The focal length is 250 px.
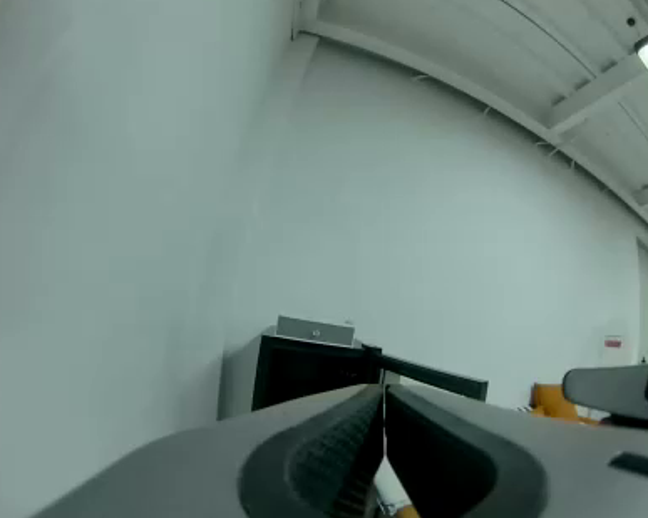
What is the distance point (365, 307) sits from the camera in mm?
1153

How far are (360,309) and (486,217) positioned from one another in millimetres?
964

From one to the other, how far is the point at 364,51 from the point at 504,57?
0.955 m

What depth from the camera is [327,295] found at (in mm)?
1141

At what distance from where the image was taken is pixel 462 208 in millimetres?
1301

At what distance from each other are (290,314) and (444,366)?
0.821 meters

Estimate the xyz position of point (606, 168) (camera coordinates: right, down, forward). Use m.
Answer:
(2.671, -0.905, 1.418)

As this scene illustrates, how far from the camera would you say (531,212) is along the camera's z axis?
54.26 inches

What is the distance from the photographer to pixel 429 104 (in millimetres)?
1393

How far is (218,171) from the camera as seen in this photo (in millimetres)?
985

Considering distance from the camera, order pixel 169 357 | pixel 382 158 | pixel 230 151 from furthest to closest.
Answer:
pixel 382 158 → pixel 230 151 → pixel 169 357

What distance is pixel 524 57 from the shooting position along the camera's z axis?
105.3 cm

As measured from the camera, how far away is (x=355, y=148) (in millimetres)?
1274

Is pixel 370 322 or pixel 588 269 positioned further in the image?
pixel 588 269

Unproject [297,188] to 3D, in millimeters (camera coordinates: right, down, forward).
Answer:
(-133, -335, 1201)

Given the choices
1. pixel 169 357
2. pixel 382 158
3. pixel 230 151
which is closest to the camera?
pixel 169 357

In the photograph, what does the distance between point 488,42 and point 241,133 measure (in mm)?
1592

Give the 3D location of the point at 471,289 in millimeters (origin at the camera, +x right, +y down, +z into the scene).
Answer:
(804, 172, 1231)

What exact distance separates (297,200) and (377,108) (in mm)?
761

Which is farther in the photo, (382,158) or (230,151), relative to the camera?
(382,158)

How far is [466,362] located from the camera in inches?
45.75

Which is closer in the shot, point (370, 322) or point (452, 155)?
point (370, 322)

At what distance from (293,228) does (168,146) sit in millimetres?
647
